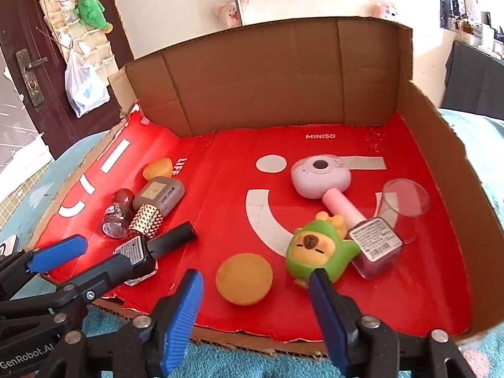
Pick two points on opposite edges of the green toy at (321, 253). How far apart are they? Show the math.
Actual size ~ 3.9 cm
Opposite edges: (302, 227), (339, 277)
Size in pixels = sqrt((339 - 302)**2 + (277 - 227)**2) = 62 px
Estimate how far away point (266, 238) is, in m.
0.195
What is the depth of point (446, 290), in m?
0.124
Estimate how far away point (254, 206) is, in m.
0.221
